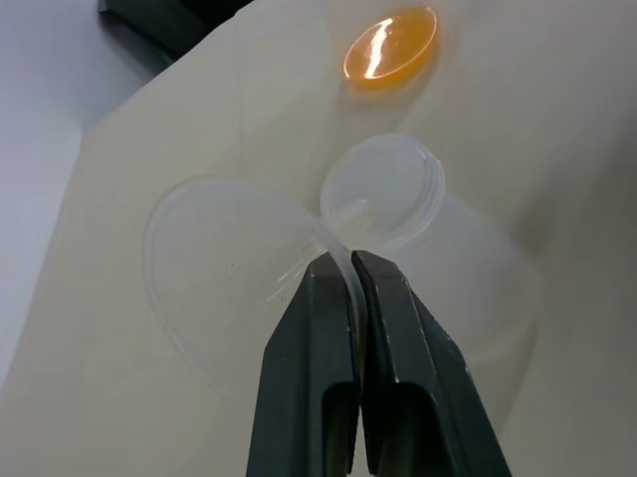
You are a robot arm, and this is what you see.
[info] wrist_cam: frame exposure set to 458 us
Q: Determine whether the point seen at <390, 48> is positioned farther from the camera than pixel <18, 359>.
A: no
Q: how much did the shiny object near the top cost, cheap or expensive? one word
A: unknown
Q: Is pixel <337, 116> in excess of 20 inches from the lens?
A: no
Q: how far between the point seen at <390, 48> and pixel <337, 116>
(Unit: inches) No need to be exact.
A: I'd say 3 inches.
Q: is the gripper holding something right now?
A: yes, it is
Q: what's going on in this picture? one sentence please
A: a dark gripper is holding a thin, clear round piece over a pale surface, with a shiny orange oval object and another see-through item nearby.
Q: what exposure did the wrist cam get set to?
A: the exposure was set to 458 us.
